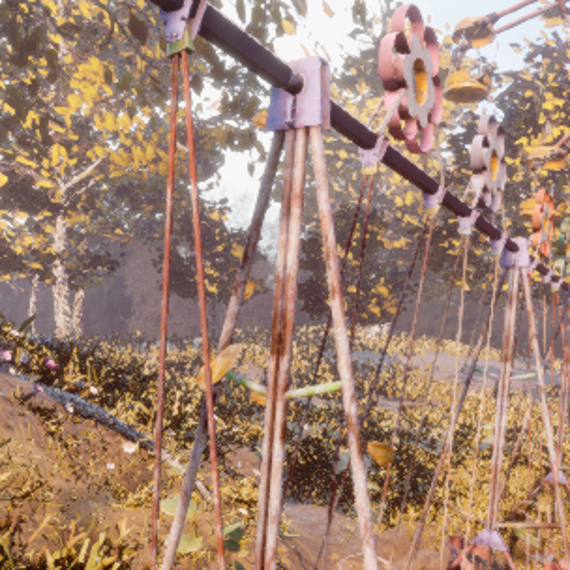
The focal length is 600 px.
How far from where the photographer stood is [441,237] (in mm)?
35701

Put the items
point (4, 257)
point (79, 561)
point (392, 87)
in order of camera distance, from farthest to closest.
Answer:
1. point (4, 257)
2. point (79, 561)
3. point (392, 87)

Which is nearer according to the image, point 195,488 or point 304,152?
point 304,152

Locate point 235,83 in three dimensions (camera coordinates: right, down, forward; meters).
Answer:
(-1.80, -7.77, 25.40)

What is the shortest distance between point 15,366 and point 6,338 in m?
0.96

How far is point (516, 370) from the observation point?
5470 centimetres

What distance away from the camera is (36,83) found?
2683cm

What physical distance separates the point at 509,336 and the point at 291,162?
19.9ft

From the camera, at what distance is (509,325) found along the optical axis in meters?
8.83

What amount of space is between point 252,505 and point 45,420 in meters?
4.52

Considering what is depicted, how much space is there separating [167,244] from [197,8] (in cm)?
117

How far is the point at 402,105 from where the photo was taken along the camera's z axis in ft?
17.5

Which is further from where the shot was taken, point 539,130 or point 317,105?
point 539,130

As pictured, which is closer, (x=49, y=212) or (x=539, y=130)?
(x=539, y=130)

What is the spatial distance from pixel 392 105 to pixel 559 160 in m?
21.9

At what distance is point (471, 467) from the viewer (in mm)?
19318

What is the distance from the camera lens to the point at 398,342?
64.0 metres

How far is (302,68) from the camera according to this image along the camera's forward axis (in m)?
3.98

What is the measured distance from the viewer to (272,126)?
13.3ft

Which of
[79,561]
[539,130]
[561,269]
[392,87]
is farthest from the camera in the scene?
[539,130]

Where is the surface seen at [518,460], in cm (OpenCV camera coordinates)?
(818, 614, 1963)

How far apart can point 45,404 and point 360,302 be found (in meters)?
28.3

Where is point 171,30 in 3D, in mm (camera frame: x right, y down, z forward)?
(-523, -1193, 3153)
